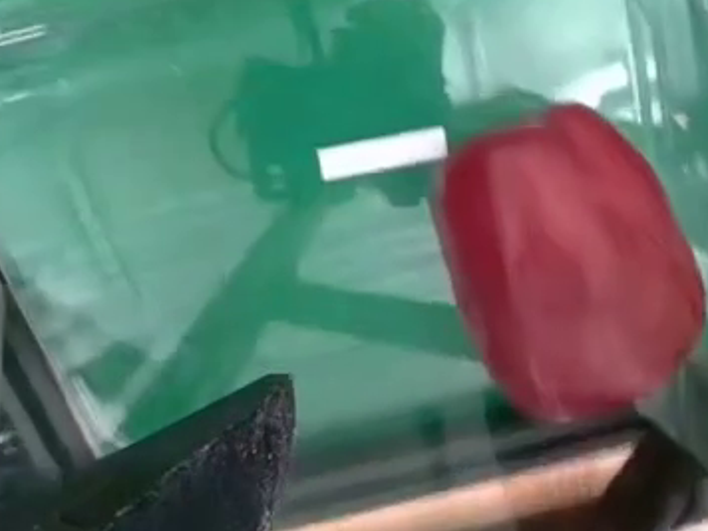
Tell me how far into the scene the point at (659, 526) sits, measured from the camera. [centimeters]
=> 16 cm
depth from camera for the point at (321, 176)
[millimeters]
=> 213 mm
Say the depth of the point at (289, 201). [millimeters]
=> 216 mm
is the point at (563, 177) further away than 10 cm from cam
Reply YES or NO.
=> YES
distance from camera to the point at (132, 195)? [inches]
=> 9 in
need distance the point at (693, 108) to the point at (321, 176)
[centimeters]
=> 12 cm
